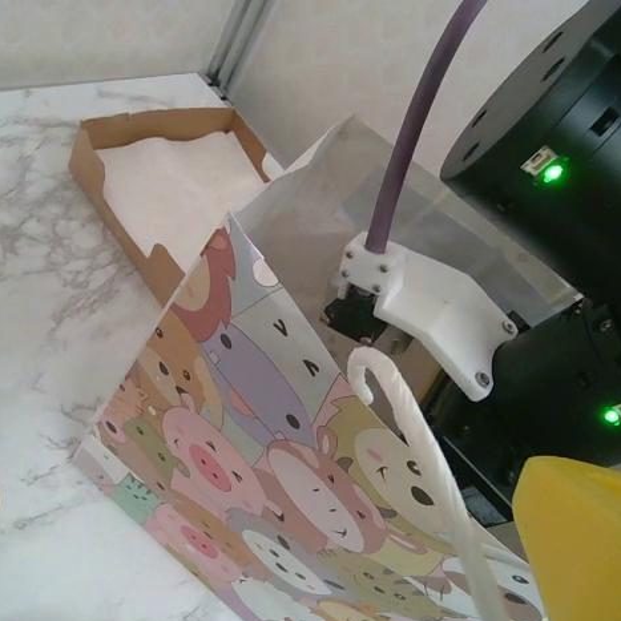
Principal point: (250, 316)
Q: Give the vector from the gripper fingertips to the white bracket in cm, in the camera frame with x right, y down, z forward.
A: (7.0, -3.6, 11.1)
